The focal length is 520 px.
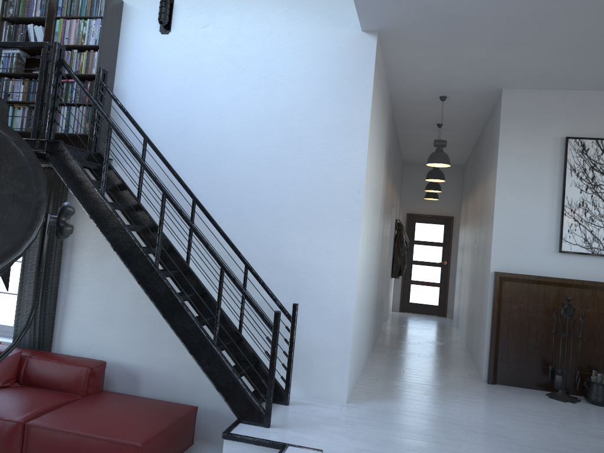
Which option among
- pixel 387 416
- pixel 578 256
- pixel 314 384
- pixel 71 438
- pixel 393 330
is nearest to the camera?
pixel 71 438

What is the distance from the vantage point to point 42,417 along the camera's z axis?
405 centimetres

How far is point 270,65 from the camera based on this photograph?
4.92 metres

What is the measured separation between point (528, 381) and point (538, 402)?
1.75 feet

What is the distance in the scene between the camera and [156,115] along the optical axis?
5.14 metres

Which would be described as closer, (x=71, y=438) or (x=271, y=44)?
(x=71, y=438)

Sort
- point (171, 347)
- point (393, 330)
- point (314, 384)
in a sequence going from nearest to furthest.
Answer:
point (314, 384)
point (171, 347)
point (393, 330)

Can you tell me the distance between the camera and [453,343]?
8.06 metres

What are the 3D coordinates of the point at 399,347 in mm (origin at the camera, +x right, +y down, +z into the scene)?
(1358, 1989, 7313)

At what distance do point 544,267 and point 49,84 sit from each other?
17.2 ft

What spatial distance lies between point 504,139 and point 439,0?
2415mm

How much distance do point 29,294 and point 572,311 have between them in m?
5.48

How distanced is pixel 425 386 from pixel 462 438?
142 centimetres

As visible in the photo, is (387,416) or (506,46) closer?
(387,416)

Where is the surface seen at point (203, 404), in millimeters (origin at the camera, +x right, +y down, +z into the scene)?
(-905, 1820, 4785)

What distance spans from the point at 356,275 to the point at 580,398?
2.92 metres

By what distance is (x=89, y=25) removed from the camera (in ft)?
16.7

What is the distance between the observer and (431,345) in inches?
305

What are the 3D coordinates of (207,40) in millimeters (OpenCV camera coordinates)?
(-922, -1603, 5092)

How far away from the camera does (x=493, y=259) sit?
586cm

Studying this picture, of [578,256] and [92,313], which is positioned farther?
[578,256]

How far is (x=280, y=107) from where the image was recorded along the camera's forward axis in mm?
4867

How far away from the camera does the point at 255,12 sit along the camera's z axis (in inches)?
197
